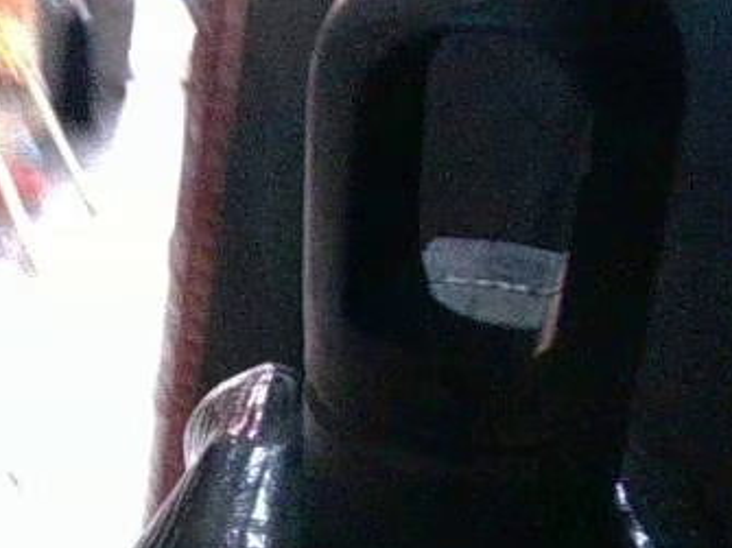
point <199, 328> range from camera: 674 mm.
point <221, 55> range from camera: 611 mm.
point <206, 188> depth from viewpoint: 636 mm.
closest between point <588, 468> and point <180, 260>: Point <588, 468>.
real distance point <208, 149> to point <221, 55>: 64 mm.
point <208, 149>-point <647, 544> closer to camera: Point <647, 544>.
